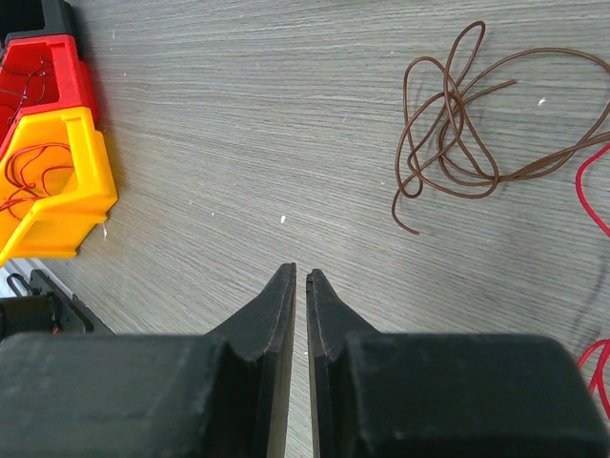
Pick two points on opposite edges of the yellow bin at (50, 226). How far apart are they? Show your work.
Physical span ~ 17.6 cm
Edges: (58, 111), (58, 257)
Span in pixels = 257 - 111 = 146 px
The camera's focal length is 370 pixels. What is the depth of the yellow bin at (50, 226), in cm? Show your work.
Depth = focal length * physical span / span in pixels = 370 * 17.6 / 146 = 44.6 cm
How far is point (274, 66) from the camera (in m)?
0.289
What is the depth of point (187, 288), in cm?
34.1
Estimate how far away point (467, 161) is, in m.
0.201
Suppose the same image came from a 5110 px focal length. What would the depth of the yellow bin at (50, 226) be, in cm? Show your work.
Depth = focal length * physical span / span in pixels = 5110 * 17.6 / 146 = 616.0 cm
